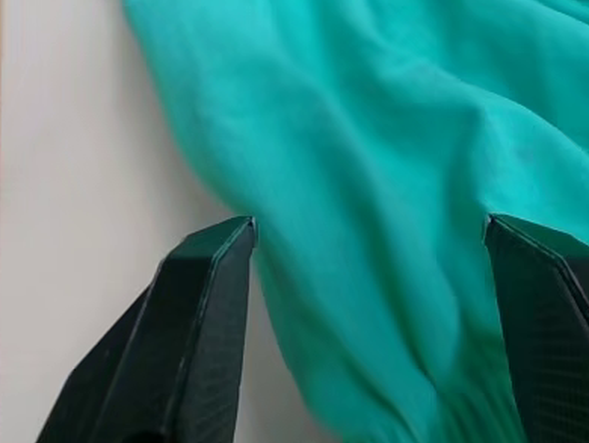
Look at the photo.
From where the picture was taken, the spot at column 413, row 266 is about 10.6cm away.
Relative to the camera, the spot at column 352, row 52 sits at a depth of 14.1cm.
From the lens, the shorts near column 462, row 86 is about 12.4cm away.
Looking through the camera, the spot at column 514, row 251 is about 8.5cm away.
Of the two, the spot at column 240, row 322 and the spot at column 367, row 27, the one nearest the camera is the spot at column 240, row 322.
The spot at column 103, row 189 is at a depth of 16.9cm.
